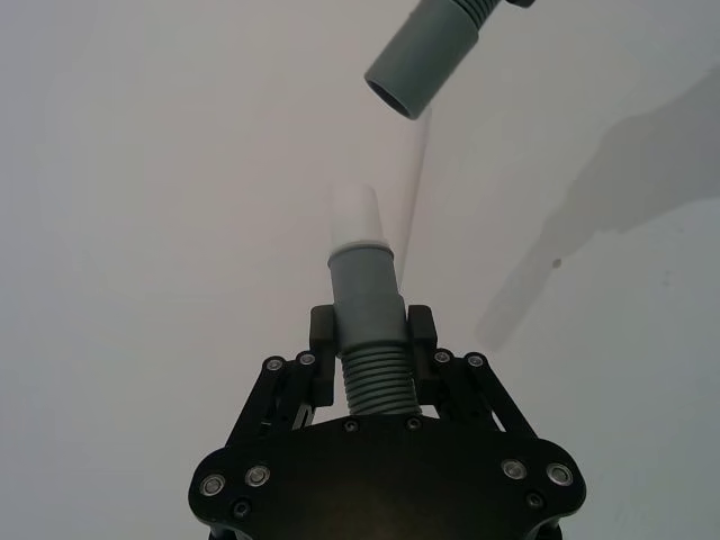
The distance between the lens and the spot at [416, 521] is 8.5 centimeters.
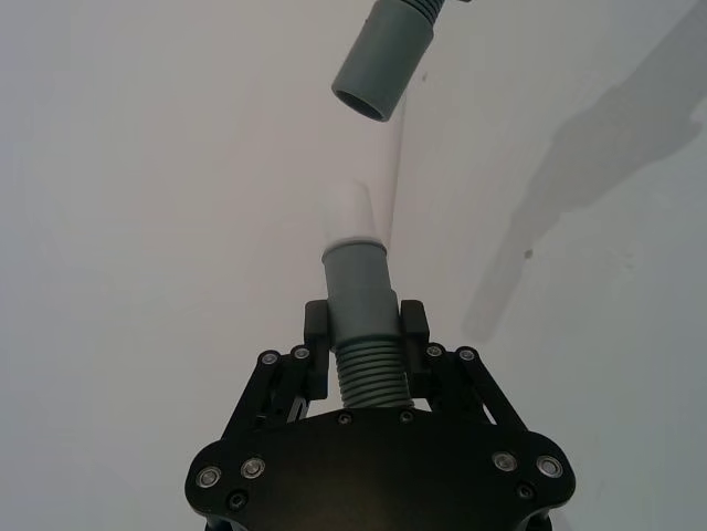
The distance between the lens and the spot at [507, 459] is 9.5 centimeters.
